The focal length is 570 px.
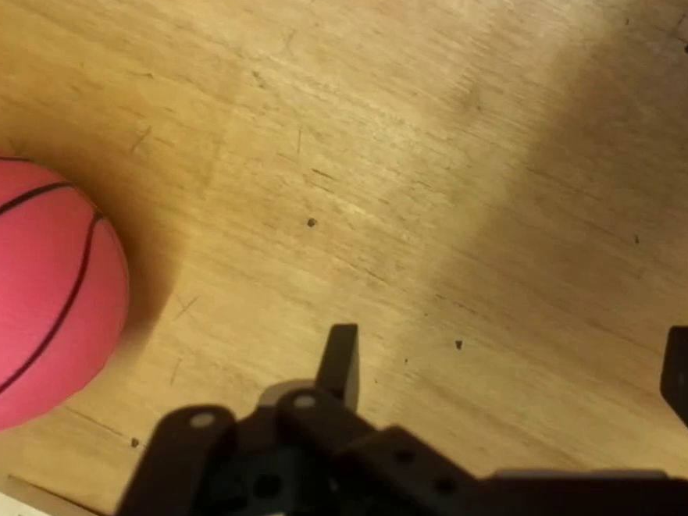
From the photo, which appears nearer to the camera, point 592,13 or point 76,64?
point 592,13

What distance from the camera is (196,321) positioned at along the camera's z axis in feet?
1.008

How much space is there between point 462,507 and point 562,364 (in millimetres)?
207

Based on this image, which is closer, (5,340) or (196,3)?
(5,340)

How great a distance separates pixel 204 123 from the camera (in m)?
0.278

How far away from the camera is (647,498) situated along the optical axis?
8.6cm

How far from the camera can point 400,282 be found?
10.79 inches

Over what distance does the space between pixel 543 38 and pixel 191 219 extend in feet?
0.601

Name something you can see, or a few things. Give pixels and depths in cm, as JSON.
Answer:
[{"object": "basketball", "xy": [5, 293], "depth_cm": 21.4}]

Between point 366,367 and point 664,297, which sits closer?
point 664,297

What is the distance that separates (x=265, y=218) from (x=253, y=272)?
2.9cm

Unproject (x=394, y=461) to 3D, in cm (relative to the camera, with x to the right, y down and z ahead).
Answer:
(0.8, 3.2, 9.0)

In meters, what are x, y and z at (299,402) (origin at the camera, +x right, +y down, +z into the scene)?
(-0.009, 0.029, 0.115)

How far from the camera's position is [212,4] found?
26.2cm

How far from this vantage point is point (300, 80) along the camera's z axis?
261 mm

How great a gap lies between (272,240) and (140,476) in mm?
194

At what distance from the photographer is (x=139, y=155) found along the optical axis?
290mm

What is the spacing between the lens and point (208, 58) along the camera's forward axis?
26.9 centimetres
